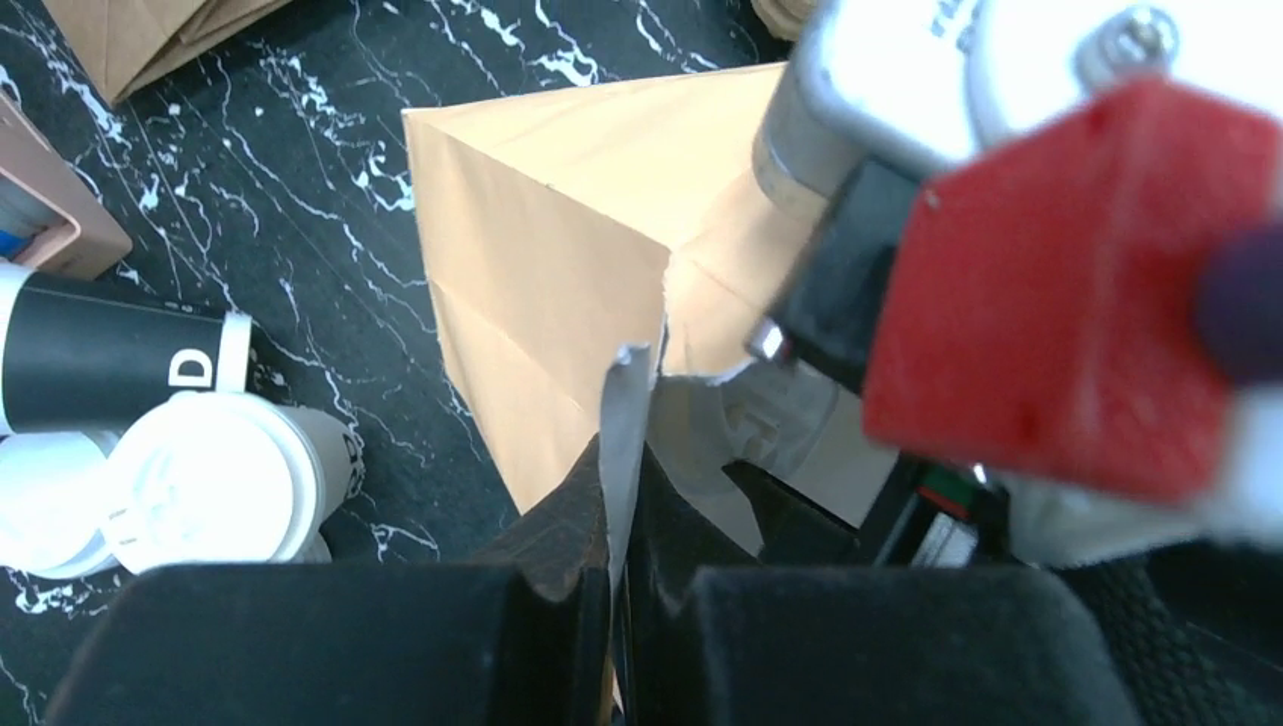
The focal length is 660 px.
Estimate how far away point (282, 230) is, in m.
0.393
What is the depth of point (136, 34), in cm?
34.7
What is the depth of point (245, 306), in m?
0.392
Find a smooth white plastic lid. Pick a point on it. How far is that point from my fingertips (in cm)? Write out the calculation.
Where the fingertips would meet: at (619, 447), depth ≈ 14.9 cm
Smooth white plastic lid: at (211, 465), depth ≈ 27.9 cm
Forward = object depth − fingertip depth = 27.9 − 14.9 = 13.0 cm
Right of the fingertips ≈ -17.8 cm
Down from the fingertips ≈ 2.3 cm
Straight-line distance = √(forward² + right² + down²) = √(13.0² + (-17.8)² + 2.3²) = 22.2 cm
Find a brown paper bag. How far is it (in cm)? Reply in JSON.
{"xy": [135, 38], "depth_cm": 34.8}
